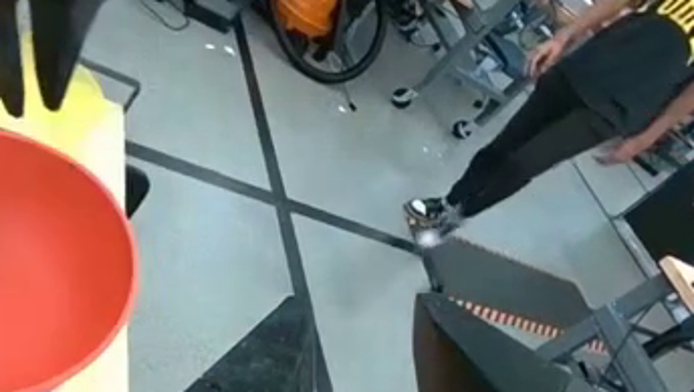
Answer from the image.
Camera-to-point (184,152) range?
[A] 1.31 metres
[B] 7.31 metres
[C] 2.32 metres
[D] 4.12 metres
[C]
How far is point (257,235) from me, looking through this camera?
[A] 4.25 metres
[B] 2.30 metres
[B]
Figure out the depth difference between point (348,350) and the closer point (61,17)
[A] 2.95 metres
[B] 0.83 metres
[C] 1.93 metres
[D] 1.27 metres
[C]
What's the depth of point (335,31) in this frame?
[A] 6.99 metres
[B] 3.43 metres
[B]
